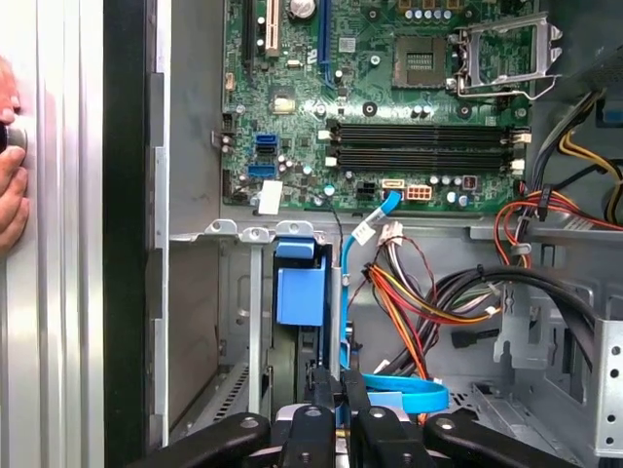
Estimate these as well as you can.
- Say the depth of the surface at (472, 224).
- ~12.4 in
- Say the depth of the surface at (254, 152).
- ~12.4 in
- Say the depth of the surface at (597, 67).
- ~9.6 in
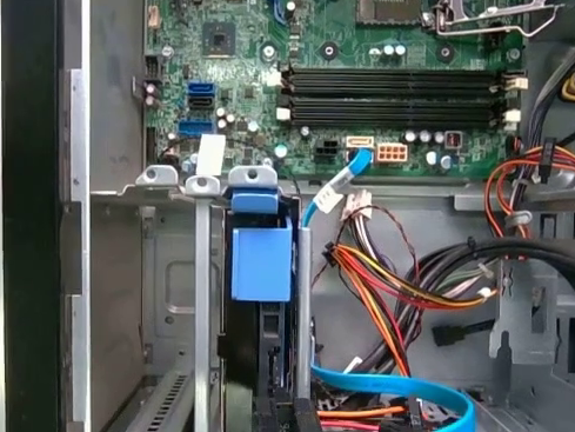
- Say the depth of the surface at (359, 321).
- ~12.7 in
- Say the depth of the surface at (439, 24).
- ~12.1 in
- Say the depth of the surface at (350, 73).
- ~11.9 in
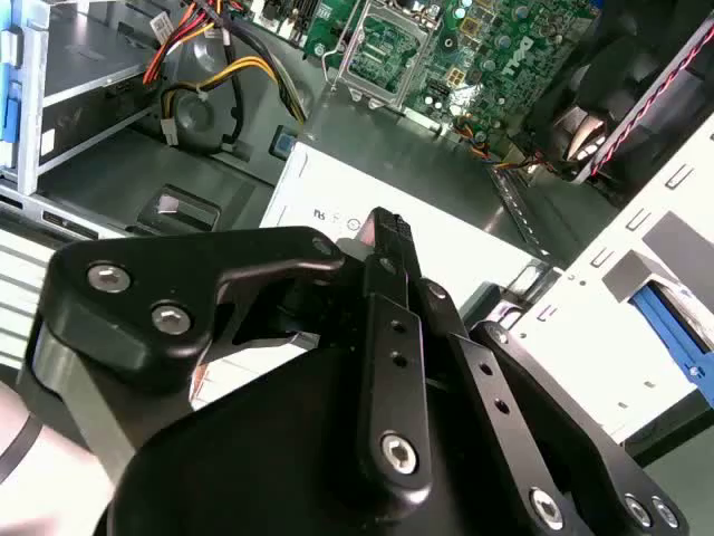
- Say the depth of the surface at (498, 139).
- ~12.9 in
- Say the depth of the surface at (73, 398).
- ~2.8 in
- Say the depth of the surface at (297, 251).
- ~4.2 in
